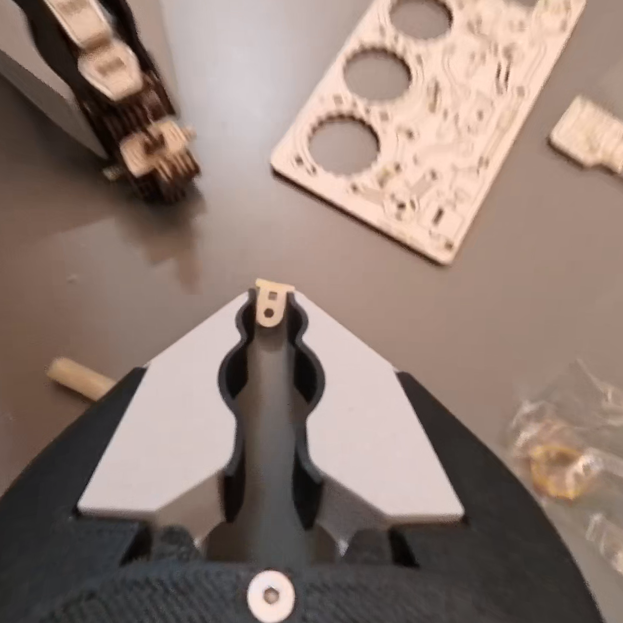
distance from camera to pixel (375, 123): 19 cm
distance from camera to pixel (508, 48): 21 cm
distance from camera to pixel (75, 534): 6 cm
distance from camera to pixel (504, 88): 20 cm
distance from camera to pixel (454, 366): 17 cm
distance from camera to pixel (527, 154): 20 cm
